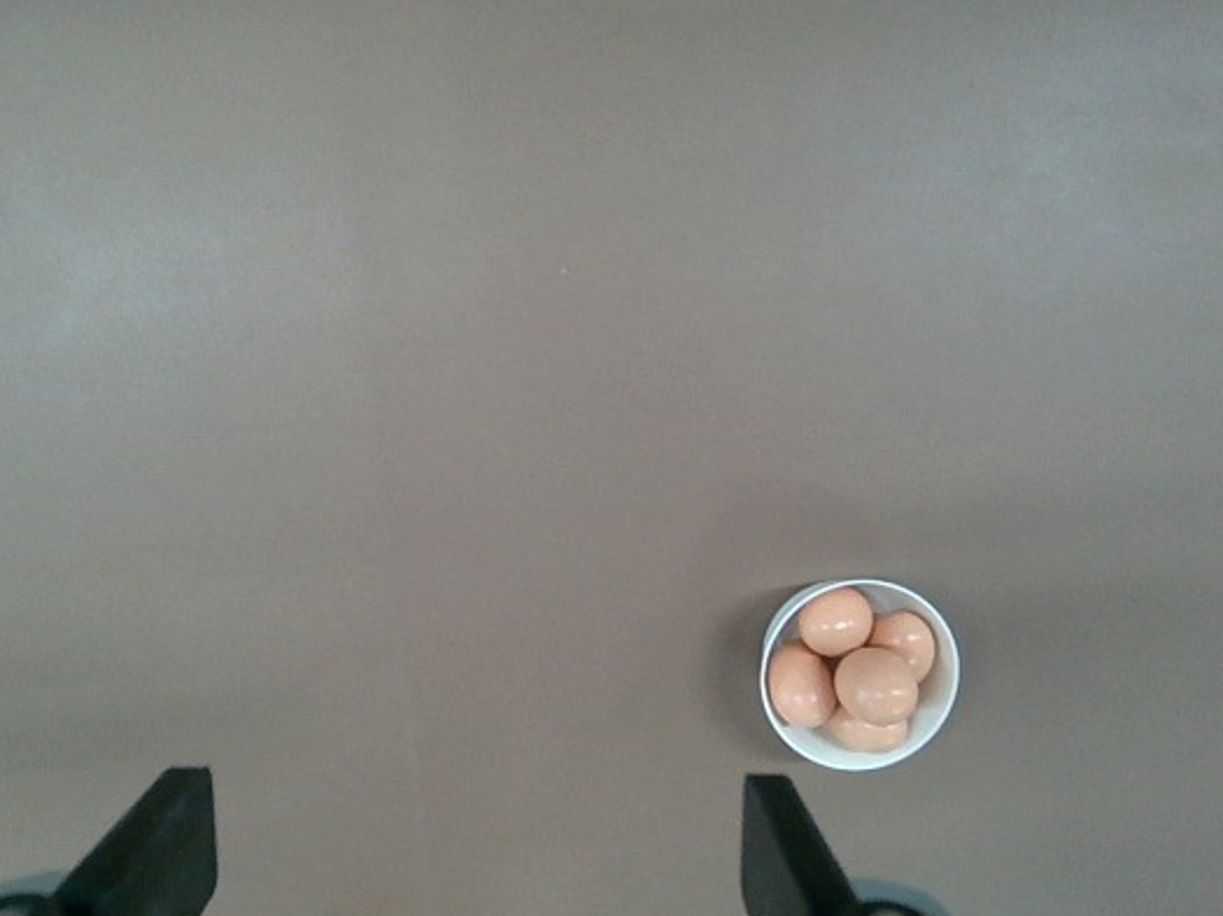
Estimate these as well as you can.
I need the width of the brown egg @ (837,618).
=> approximately 45 mm
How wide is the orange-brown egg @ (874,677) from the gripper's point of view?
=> approximately 45 mm
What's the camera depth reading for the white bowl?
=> approximately 539 mm
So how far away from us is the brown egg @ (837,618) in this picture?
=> approximately 525 mm
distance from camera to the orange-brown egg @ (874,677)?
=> approximately 509 mm
